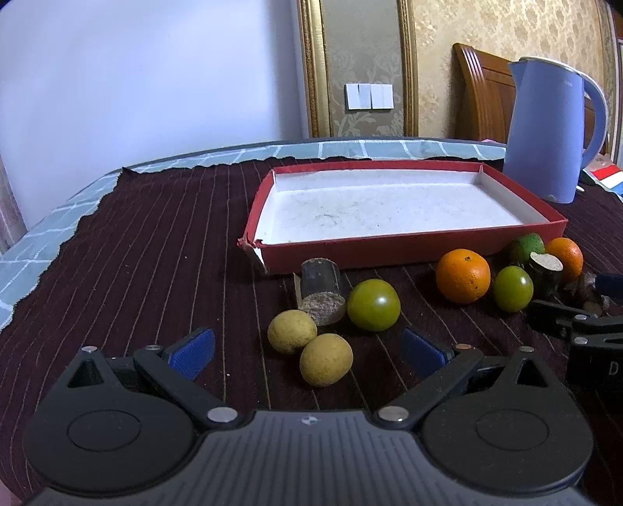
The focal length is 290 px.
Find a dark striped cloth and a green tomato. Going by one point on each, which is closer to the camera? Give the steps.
Dark striped cloth: pixel (148, 269), depth ≈ 26.1 cm
Green tomato: pixel (373, 306), depth ≈ 17.0 cm
Depths: 17.0 < 26.1
Answer: green tomato
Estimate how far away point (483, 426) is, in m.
0.048
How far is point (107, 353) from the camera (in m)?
0.170
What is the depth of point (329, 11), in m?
0.674
